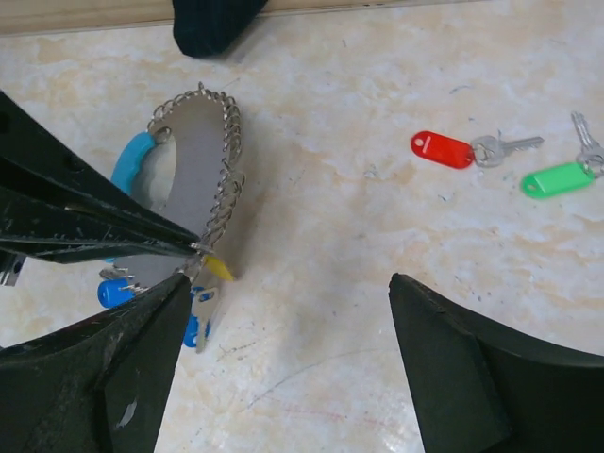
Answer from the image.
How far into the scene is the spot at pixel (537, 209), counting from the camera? 27.1 centimetres
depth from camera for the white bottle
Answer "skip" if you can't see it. skip
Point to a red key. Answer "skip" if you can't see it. (444, 149)
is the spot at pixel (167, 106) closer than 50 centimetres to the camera Yes
